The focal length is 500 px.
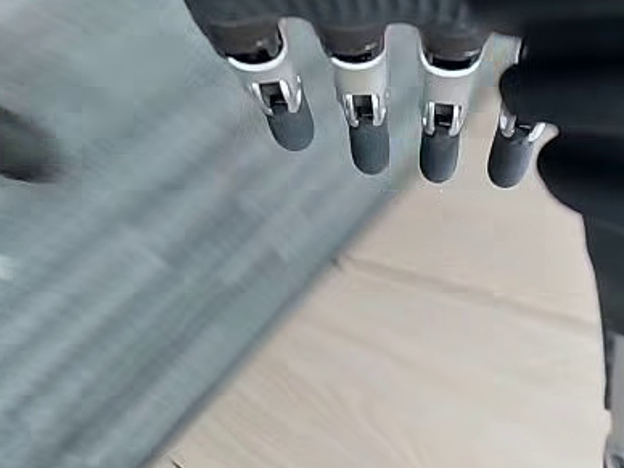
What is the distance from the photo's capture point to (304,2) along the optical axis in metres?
0.080

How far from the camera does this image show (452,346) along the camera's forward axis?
0.617 meters

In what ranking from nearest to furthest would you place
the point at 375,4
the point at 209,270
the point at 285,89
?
the point at 375,4 → the point at 285,89 → the point at 209,270

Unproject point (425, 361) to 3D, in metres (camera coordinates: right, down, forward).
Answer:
(0.145, 0.163, 0.621)

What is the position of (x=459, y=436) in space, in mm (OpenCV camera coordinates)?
(162, 225, 522)

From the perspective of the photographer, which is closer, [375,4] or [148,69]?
[375,4]

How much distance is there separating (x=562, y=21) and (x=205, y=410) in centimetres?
77.5

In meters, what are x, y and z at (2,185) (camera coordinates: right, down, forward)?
(-0.324, -0.047, 0.620)

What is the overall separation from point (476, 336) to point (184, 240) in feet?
1.412

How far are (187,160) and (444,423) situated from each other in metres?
0.487

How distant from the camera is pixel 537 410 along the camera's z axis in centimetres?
49.7

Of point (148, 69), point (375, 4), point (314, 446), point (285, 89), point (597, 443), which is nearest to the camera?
point (375, 4)

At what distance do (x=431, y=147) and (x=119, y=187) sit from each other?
59.2 centimetres

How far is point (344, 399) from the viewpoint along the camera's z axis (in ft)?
2.100

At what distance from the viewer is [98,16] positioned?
0.651 m

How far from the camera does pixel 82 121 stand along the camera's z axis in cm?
65.8

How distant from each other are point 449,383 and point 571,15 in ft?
1.903

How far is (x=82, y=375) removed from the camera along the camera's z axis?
0.705 metres

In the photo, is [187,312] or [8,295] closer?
[8,295]

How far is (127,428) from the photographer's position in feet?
2.474

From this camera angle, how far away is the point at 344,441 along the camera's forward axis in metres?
0.593

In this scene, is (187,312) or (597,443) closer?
(597,443)

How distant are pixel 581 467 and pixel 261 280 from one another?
561 millimetres
